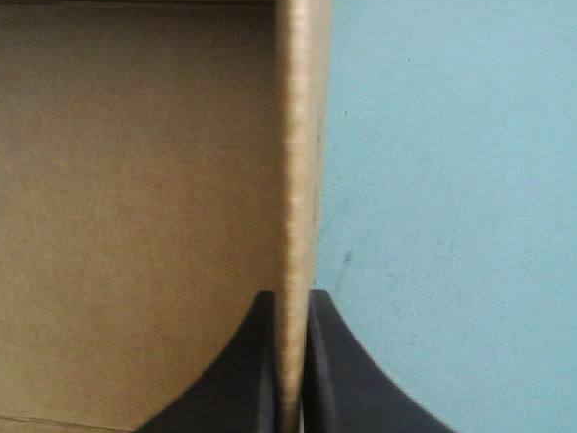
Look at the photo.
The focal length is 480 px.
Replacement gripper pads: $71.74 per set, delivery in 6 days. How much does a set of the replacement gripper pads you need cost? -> $71.74 per set
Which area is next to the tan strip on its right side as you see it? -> A pale blue surface is next to the tan strip on its right.
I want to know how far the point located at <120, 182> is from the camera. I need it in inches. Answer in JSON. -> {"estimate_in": 7.3}
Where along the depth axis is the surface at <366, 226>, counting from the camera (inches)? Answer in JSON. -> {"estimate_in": 17.1}
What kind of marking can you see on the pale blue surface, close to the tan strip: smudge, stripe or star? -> Smudge
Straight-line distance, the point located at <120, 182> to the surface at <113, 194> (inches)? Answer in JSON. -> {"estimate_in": 0.2}
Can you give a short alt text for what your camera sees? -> A close-up of a blurry tan upright strip between a brown area and a pale blue surface, with dark gripper jaws below.
